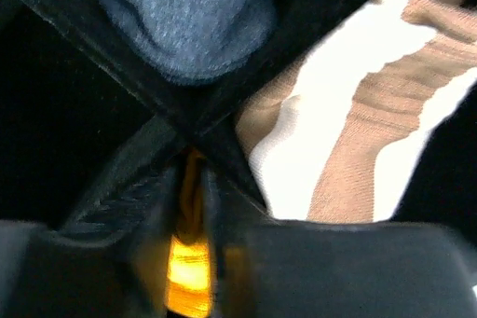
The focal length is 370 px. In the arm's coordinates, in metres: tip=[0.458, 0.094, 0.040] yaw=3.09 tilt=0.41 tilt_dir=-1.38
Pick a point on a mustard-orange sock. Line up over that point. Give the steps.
Mustard-orange sock: at (189, 282)
Spot straight below the gripper: (190, 162)
Error right in the image: about 0.002 m
Error up in the image: about -0.039 m
Image right, in the arm's axes = (cos(yaw), sin(yaw)) = (cos(3.09), sin(3.09)) = (-0.999, 0.052)
Image up, in the arm's axes = (-sin(yaw), cos(yaw)) = (-0.052, -0.999)
Move = error right * image right + error up * image up = 0.002 * (-0.999, 0.052) + (-0.039) * (-0.052, -0.999) = (0.000, 0.039) m
Goal = tip + move = (0.458, 0.094) + (0.000, 0.039) = (0.458, 0.133) m
Distance to move = sqrt(0.000^2 + 0.039^2) = 0.039 m
Lined up before moving (within 0.02 m)? 0.039 >= 0.02, so no
